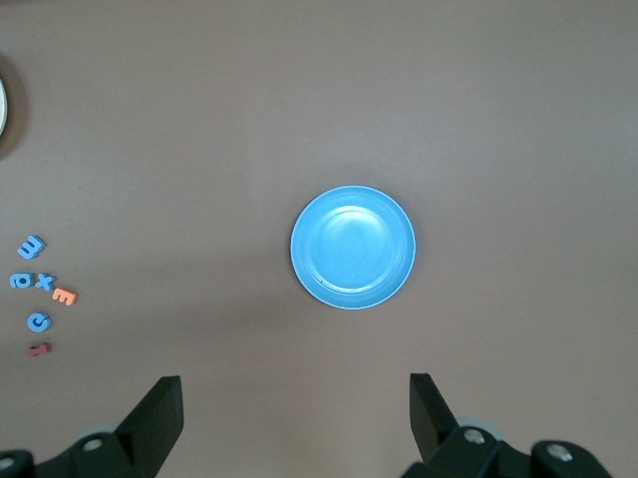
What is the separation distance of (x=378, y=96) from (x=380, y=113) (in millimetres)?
26

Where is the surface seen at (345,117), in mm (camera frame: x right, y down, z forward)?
(38, -196, 610)

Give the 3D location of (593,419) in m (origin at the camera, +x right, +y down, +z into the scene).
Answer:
(0.475, 0.313, 0.667)

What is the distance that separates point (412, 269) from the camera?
63.6 centimetres

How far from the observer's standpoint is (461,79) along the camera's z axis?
605mm

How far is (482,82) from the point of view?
0.60 meters

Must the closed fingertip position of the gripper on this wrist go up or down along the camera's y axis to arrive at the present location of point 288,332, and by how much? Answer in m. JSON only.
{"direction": "down", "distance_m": 0.094}

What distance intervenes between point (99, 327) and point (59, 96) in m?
0.38

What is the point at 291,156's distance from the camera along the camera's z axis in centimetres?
61.6

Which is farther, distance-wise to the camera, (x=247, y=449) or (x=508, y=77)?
(x=247, y=449)

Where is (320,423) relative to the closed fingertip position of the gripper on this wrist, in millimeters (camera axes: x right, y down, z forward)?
(9, 257, 500)

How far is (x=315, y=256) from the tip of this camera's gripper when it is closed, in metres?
0.47

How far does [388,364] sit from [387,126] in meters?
0.39

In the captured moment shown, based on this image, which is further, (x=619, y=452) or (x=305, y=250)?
(x=619, y=452)

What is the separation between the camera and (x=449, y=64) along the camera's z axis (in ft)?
1.98

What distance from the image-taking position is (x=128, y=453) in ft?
0.36

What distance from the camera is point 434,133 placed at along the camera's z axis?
0.61 m

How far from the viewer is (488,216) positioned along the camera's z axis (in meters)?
0.63

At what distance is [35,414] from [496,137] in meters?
0.90

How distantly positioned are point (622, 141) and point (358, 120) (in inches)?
16.90

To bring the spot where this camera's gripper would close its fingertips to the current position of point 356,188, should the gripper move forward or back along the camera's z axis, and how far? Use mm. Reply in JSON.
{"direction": "forward", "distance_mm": 440}

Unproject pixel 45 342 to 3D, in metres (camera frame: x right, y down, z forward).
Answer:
(-0.465, 0.171, 0.643)

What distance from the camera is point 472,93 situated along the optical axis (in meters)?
0.61

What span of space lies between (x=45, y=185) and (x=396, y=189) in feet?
1.86

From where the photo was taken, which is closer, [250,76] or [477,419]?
[250,76]
